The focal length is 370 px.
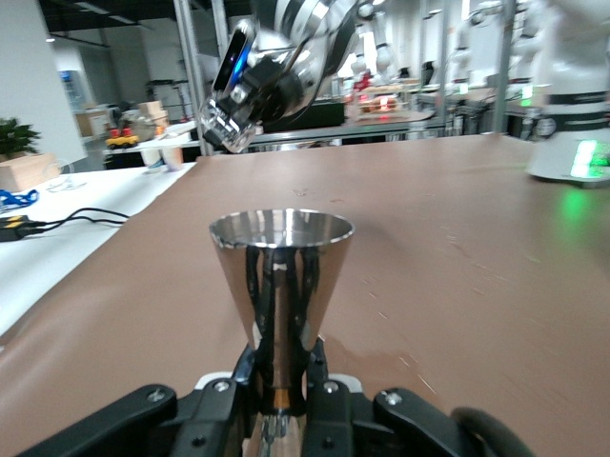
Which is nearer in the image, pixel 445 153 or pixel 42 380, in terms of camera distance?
pixel 42 380

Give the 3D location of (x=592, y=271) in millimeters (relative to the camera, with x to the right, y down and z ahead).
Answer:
(371, 51, 478)

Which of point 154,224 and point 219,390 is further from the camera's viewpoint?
point 154,224

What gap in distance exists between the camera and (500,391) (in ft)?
1.033

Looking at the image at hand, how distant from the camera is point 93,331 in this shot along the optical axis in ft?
1.457

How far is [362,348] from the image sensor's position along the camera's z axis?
37.9 centimetres

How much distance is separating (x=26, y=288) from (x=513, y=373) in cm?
67.4

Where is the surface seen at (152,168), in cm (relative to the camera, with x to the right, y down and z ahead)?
(-57.1, -23.6, 134.7)

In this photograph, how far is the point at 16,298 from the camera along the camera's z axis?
0.546 metres

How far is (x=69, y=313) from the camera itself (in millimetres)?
486

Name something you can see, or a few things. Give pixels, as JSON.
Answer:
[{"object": "mirror-bright stemmed glass", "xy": [279, 287]}]

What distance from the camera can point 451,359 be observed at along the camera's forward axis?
1.165 ft

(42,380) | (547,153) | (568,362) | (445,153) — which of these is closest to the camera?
(568,362)

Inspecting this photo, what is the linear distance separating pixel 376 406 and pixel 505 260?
49.0 centimetres

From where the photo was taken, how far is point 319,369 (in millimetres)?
133

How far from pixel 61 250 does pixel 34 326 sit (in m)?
0.295

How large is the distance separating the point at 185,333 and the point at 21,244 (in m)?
0.581

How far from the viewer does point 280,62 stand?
1.536 feet
